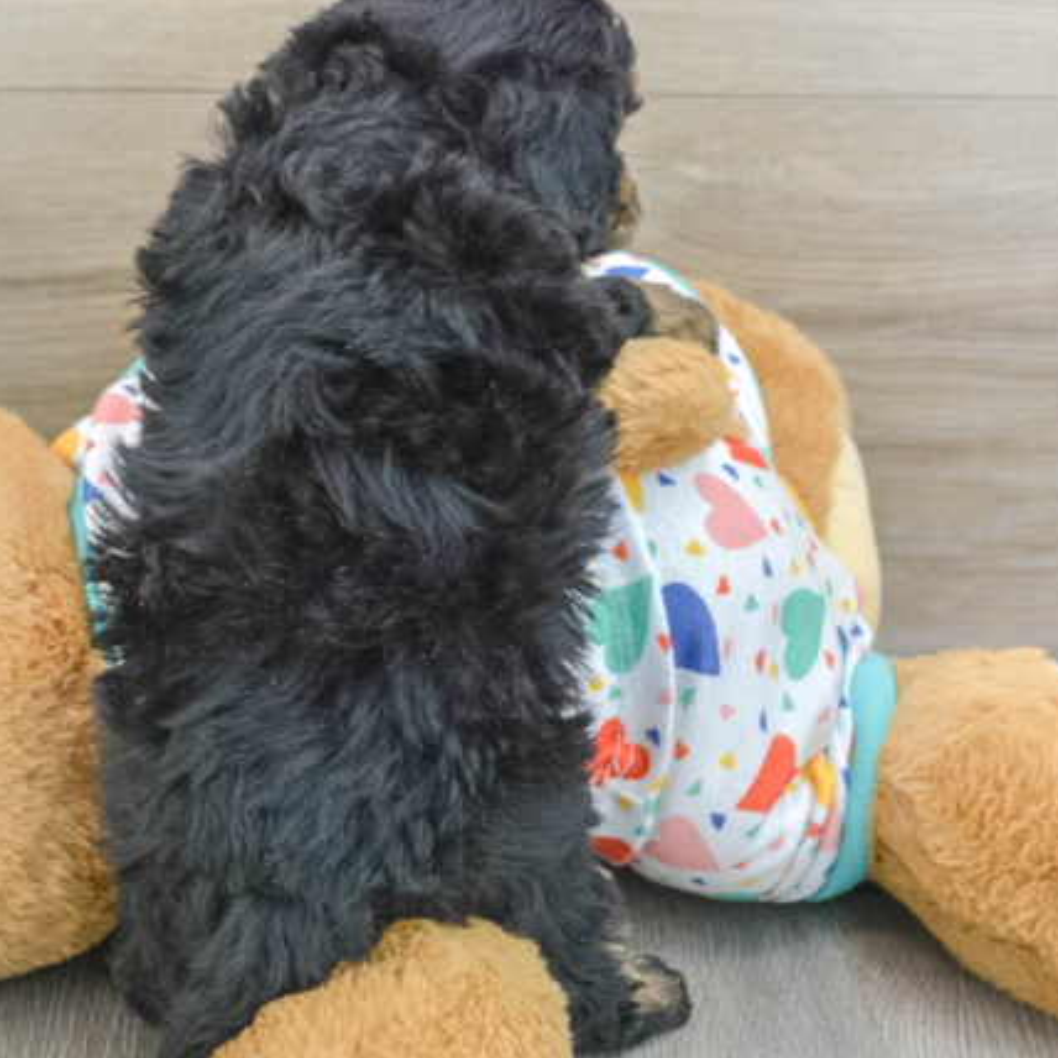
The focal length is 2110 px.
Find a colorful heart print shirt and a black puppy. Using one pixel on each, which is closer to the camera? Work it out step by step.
Colorful heart print shirt: pixel (688, 661), depth ≈ 52.7 cm
Black puppy: pixel (379, 512), depth ≈ 44.7 cm
Compare the depths: 44.7 < 52.7
Answer: black puppy
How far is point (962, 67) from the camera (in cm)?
63.6
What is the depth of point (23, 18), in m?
0.635
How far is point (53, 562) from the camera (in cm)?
54.4
